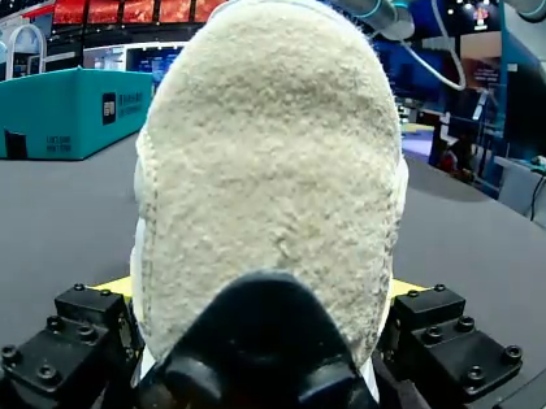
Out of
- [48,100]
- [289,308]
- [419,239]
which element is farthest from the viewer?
[48,100]

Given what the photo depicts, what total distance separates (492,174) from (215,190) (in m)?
2.60

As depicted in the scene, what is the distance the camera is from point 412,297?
0.07m

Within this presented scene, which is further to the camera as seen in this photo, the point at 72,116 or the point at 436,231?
the point at 72,116

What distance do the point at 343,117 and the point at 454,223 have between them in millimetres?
248

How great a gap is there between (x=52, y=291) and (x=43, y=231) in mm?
82

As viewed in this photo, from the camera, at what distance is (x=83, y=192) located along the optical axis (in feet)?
0.79

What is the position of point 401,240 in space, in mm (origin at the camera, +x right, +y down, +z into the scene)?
(103, 31, 204)

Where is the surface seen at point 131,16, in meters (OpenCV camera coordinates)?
(-2.770, -3.570, 3.879)

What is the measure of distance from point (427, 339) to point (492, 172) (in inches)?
101.19

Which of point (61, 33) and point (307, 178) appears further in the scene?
point (61, 33)

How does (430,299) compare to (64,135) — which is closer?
(430,299)

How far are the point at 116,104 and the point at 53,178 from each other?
8.99 inches

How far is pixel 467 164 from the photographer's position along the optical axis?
2783 millimetres

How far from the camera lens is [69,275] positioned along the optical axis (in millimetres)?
131

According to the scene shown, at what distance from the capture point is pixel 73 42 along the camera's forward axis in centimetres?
373.0

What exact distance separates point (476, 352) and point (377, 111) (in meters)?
0.07

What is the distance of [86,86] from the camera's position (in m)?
0.31

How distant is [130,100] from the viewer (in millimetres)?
497

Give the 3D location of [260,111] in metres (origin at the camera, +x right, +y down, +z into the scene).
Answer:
(-0.003, -0.019, 0.055)

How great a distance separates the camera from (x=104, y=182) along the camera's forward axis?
273 millimetres

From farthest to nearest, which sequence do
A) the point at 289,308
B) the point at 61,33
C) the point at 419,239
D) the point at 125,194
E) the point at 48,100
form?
the point at 61,33 → the point at 48,100 → the point at 125,194 → the point at 419,239 → the point at 289,308

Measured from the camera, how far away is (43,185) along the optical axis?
0.25 meters
